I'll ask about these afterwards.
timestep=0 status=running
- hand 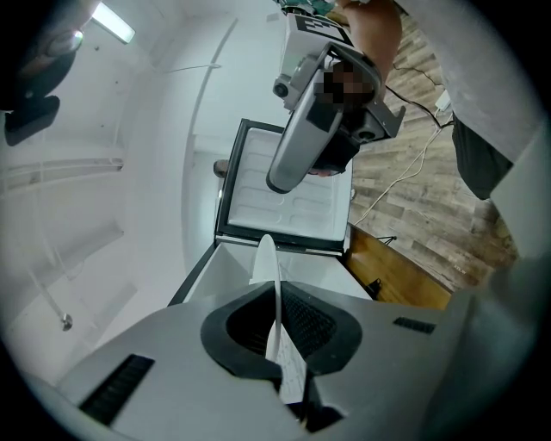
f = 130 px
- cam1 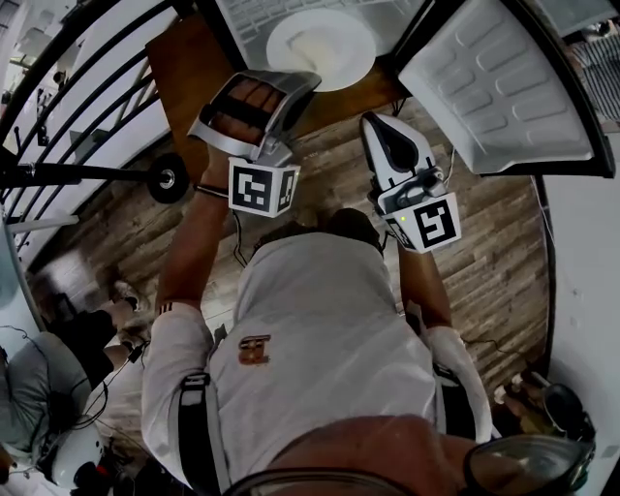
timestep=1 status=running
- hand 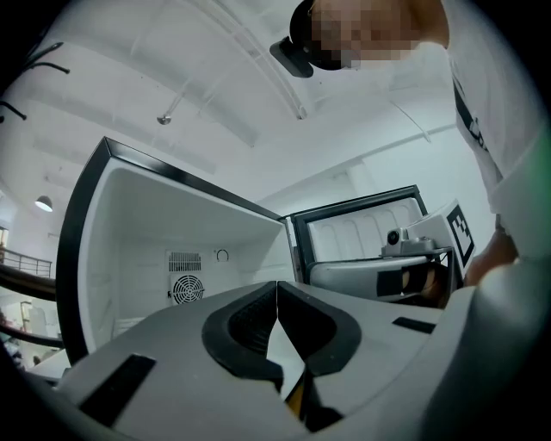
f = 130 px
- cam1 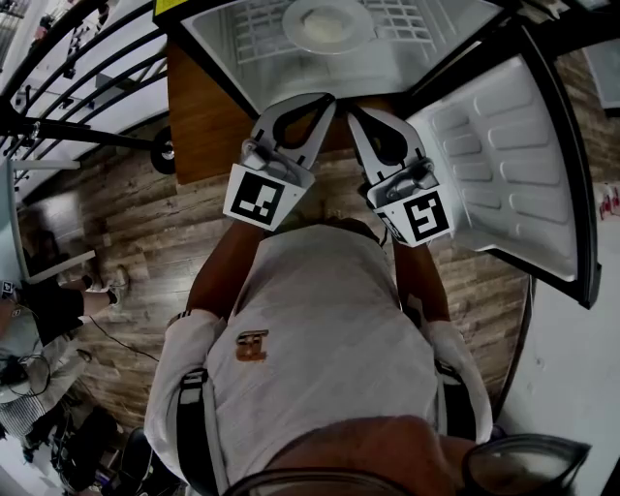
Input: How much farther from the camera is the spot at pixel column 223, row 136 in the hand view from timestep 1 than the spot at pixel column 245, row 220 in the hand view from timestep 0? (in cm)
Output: 246.5 cm
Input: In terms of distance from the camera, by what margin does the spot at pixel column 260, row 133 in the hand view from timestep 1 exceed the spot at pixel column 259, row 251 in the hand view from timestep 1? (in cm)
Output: 264.9 cm
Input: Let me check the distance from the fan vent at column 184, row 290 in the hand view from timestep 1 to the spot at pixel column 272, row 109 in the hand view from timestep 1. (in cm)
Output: 349.8 cm
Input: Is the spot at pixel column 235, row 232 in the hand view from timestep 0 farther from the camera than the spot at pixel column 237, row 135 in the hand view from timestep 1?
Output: No
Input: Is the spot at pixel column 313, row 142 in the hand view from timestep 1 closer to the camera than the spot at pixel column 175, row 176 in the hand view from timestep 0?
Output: No
